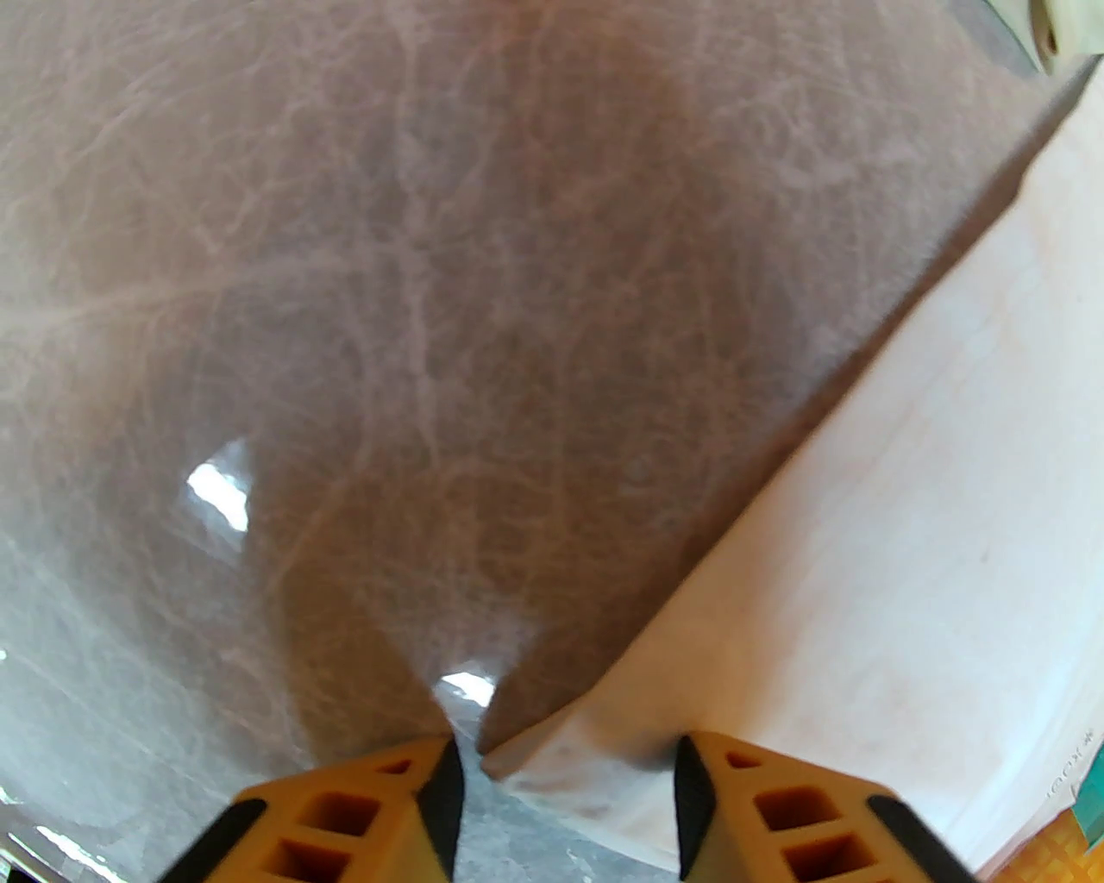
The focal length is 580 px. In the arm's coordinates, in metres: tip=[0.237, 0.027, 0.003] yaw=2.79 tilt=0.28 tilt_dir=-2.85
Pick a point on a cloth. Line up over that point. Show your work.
Cloth: at (894, 621)
Spot straight below the gripper: (521, 723)
Error right in the picture ≈ 0.078 m
Error up in the picture ≈ 0.009 m
Picture right, in the arm's axes = (cos(yaw), sin(yaw)) = (cos(2.79), sin(2.79)) = (-0.939, 0.344)
Picture up, in the arm's axes = (-sin(yaw), cos(yaw)) = (-0.344, -0.939)
Move = error right · picture right + error up · picture up = 0.078 · (-0.939, 0.344) + 0.009 · (-0.344, -0.939) = (-0.076, 0.018) m
Goal = tip + move = (0.237, 0.027) + (-0.076, 0.018) = (0.161, 0.045) m
Length of the move = √((-0.076)² + 0.018²) = 0.078 m
Already lined up (within 0.02 m)? 0.078 ≥ 0.02, so no
